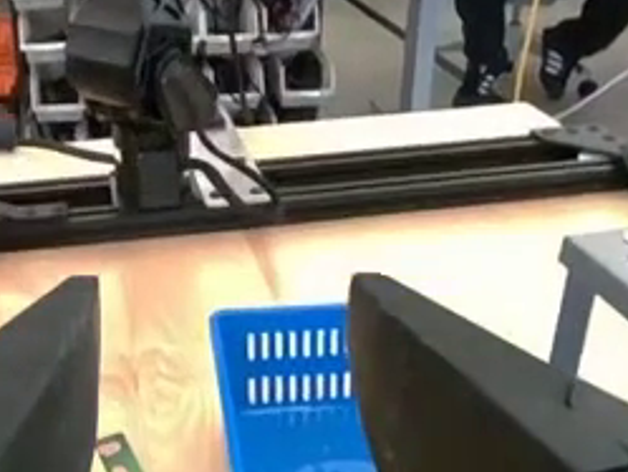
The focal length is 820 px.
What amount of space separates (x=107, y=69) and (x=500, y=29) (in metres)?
2.506

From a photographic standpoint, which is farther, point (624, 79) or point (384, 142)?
point (624, 79)

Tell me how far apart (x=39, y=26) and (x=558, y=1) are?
6.028ft

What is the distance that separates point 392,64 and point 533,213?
2.778 m

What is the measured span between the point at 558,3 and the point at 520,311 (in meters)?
2.711

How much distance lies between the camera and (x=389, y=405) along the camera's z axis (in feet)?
0.313

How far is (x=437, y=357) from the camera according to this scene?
0.277 ft

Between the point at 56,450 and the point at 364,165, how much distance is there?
2.000ft

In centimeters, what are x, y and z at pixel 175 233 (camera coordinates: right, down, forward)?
(-10.2, -0.2, 59.3)

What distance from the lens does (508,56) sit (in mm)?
2952

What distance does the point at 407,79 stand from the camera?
2.723 metres

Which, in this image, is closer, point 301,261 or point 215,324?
point 215,324

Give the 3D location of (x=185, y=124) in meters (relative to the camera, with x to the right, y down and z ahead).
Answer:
(-0.088, -0.076, 0.551)

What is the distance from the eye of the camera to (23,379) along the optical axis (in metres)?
0.070

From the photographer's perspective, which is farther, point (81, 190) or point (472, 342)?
point (81, 190)

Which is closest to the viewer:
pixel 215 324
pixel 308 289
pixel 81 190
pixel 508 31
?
pixel 215 324

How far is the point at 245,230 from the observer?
23.82 inches

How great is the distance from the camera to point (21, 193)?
1.949 ft

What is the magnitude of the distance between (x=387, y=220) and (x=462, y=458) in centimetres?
55.2

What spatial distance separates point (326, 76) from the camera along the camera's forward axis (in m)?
2.366

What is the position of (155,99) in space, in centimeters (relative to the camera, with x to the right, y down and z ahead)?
(-10.7, -9.1, 53.6)

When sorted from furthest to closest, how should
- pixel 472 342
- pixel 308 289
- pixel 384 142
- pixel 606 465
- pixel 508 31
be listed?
pixel 508 31
pixel 384 142
pixel 308 289
pixel 472 342
pixel 606 465

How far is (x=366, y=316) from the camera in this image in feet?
0.332
